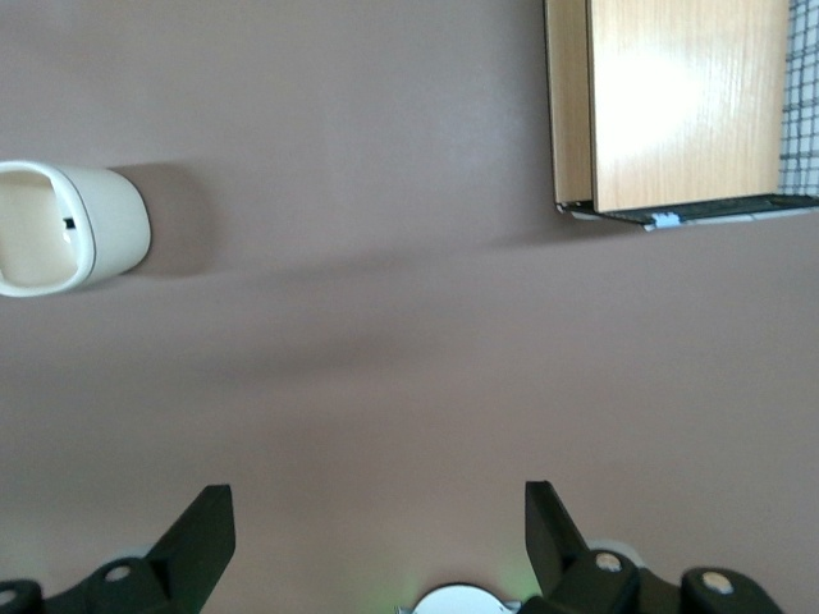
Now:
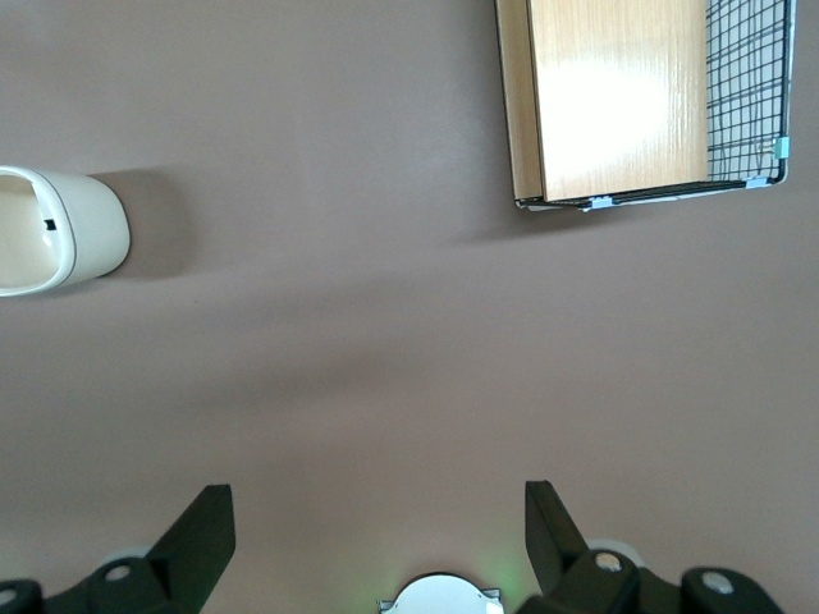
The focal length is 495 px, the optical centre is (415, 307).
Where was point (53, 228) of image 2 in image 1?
[72, 227]
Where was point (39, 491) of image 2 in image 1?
[58, 486]
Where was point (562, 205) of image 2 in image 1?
[617, 218]
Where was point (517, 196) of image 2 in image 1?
[558, 199]
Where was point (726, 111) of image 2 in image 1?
[806, 117]
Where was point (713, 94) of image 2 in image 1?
[792, 96]
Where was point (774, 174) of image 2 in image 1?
out of view
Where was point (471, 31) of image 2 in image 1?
[516, 19]
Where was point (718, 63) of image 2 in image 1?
[801, 62]
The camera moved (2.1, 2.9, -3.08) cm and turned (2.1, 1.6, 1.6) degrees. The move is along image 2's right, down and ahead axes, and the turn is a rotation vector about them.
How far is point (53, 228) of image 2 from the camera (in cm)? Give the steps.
Match in image 1: (72, 227)
Lens distortion: small
Without the rotation = (72, 227) rotated by (-2.1, -1.6, -1.6) degrees = (51, 254)
Parallax in y = 254 - 228 = 26 px
Pixels from centre = 254 - 307 = -53 px
Depth = (focal length × move down - pixels from centre × move ahead) / parallax = (495 × 2.9 - (-53) × (-3.08)) / 26 = (1435.5 - 163.24) / 26 = 1272.26 / 26 = 48.9 cm
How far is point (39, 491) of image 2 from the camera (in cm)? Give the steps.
Match in image 1: (58, 486)
Lens distortion: small
Without the rotation = (58, 486) rotated by (-2.1, -1.6, -1.6) degrees = (37, 521)
Parallax in y = 521 - 491 = 30 px
Pixels from centre = 521 - 307 = 214 px
Depth = (focal length × move down - pixels from centre × move ahead) / parallax = (495 × 2.9 - 214 × (-3.08)) / 30 = (1435.5 - (-659.12)) / 30 = 2094.62 / 30 = 69.8 cm
